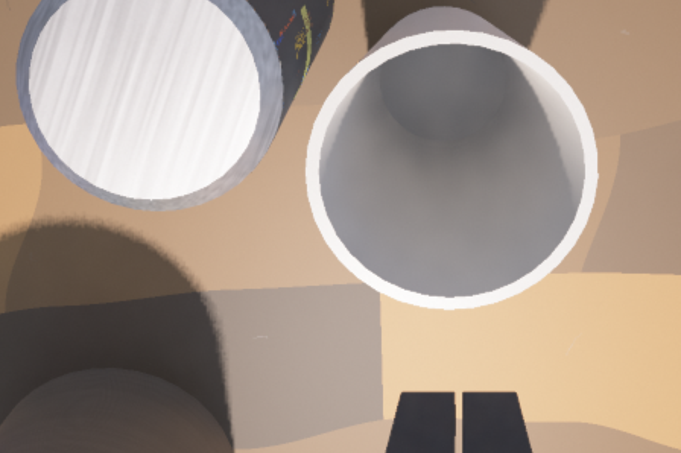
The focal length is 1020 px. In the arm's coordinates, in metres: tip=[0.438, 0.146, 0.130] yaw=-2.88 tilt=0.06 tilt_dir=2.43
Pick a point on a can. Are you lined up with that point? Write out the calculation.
Can: at (174, 61)
Where the gripper would land: (435, 64)
Error right in the picture ≈ -0.053 m
Error up in the picture ≈ 0.028 m
Picture right, in the arm's axes = (cos(yaw), sin(yaw)) = (cos(-2.88), sin(-2.88)) = (-0.966, -0.259)
Picture up, in the arm's axes = (-sin(yaw), cos(yaw)) = (0.259, -0.966)
Move = error right · picture right + error up · picture up = -0.053 · (-0.966, -0.259) + 0.028 · (0.259, -0.966) = (0.058, -0.013) m
Target = tip + move = (0.438, 0.146) + (0.058, -0.013) = (0.496, 0.133) m
Length of the move = √(0.058² + (-0.013)²) = 0.059 m
Lined up (within 0.02 m)? 0.059 ≥ 0.02, so no
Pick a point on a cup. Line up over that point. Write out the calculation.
Cup: at (450, 164)
Where the gripper would land: (435, 64)
Error right in the picture ≈ 0.005 m
Error up in the picture ≈ -0.028 m
Picture right, in the arm's axes = (cos(yaw), sin(yaw)) = (cos(-2.88), sin(-2.88)) = (-0.966, -0.259)
Picture up, in the arm's axes = (-sin(yaw), cos(yaw)) = (0.259, -0.966)
Move = error right · picture right + error up · picture up = 0.005 · (-0.966, -0.259) + (-0.028) · (0.259, -0.966) = (-0.012, 0.026) m
Target = tip + move = (0.438, 0.146) + (-0.012, 0.026) = (0.426, 0.172) m
Length of the move = √((-0.012)² + 0.026²) = 0.029 m
Already lined up (within 0.02 m)? 0.029 ≥ 0.02, so no
